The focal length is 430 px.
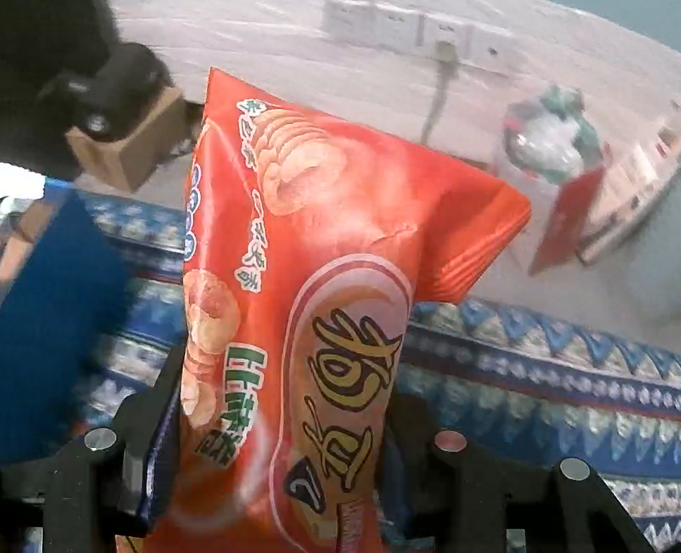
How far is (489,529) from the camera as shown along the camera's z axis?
2.28 inches

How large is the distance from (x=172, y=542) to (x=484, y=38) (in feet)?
2.513

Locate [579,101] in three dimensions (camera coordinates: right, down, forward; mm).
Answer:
(401, -271, 590)

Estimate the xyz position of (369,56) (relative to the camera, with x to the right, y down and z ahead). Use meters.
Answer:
(0.063, -0.398, 0.724)

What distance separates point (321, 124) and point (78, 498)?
0.086 m

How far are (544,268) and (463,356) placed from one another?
55.5 centimetres

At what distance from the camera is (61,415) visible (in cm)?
25.2

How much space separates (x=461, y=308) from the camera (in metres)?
0.297

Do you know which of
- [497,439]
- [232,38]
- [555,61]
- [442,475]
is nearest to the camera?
[442,475]

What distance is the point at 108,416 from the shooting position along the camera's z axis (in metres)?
0.246

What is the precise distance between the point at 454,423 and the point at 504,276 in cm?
55.5

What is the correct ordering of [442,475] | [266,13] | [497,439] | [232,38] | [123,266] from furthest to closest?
[232,38]
[266,13]
[123,266]
[497,439]
[442,475]

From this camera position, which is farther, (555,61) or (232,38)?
(232,38)

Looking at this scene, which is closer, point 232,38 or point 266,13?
point 266,13

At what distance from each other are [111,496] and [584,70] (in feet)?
2.665

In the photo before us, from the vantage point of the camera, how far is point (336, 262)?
0.274ft

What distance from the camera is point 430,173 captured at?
0.088 meters

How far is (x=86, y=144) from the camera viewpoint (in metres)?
0.763

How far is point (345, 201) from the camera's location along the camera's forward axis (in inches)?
3.31

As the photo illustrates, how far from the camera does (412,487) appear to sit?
0.073 meters

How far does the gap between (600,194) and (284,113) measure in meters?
0.797

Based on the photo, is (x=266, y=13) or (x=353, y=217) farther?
(x=266, y=13)

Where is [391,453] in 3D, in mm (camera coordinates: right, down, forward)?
(11, 36, 84)
